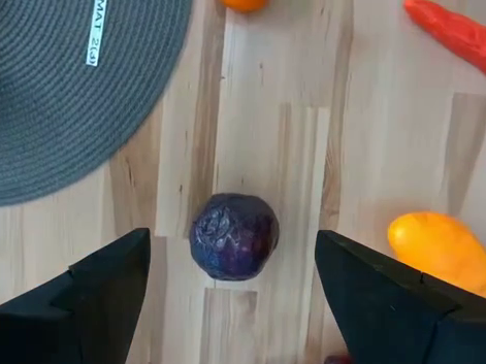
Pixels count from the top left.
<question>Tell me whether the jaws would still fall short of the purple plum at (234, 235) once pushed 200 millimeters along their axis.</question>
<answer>No</answer>
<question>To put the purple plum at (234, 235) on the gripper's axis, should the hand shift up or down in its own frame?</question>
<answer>Down</answer>
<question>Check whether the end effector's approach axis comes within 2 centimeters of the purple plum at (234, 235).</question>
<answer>No</answer>
